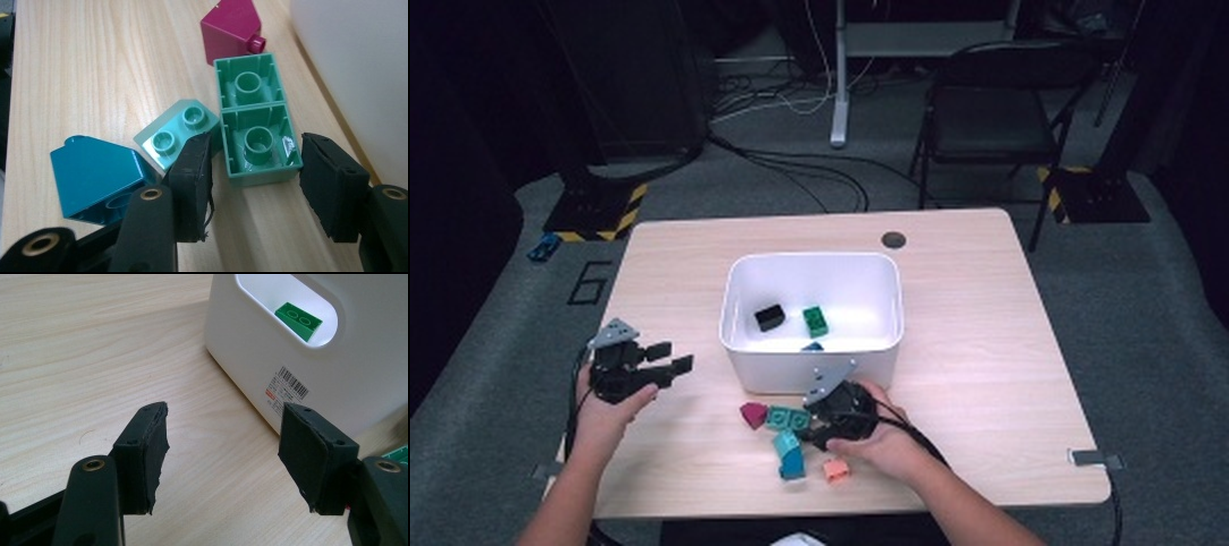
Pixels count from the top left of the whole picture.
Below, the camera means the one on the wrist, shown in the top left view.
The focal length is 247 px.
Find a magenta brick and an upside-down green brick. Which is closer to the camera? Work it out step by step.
Magenta brick: pixel (231, 26), depth ≈ 12.7 cm
Upside-down green brick: pixel (256, 141), depth ≈ 9.9 cm
Compare the depths: 9.9 < 12.7
Closer to the camera: upside-down green brick
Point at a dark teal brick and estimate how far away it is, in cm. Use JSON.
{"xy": [97, 172], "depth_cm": 9.4}
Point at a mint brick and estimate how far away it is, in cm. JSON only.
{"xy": [177, 133], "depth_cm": 9.4}
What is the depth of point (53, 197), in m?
0.122
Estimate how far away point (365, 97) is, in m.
0.105
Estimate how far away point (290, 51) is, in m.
0.159
